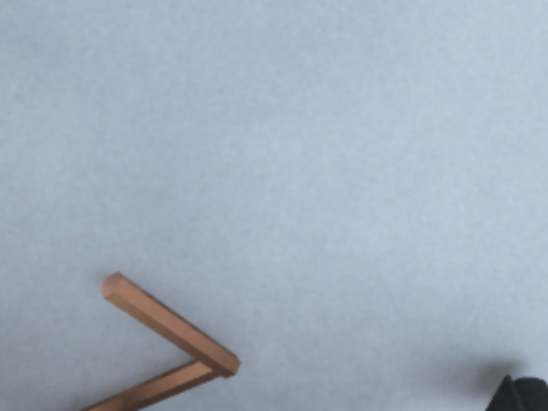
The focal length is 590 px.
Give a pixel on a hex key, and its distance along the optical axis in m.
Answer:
(131,397), 0.118 m

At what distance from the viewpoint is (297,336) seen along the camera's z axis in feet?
0.361

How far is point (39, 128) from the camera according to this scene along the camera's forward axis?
76mm

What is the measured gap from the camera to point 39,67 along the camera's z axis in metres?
0.070

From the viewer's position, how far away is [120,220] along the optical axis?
8.8 cm

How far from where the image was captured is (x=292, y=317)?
106 millimetres
